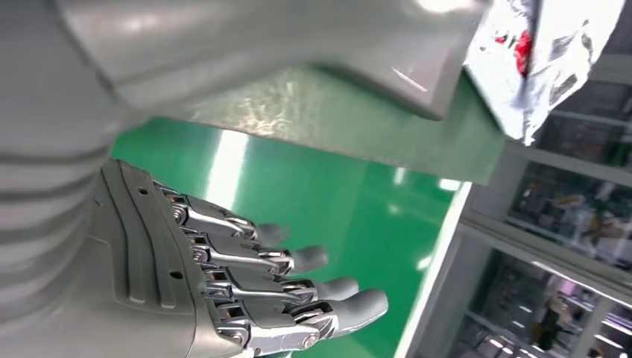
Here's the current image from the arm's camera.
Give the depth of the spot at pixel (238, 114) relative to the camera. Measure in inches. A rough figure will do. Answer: 9 inches
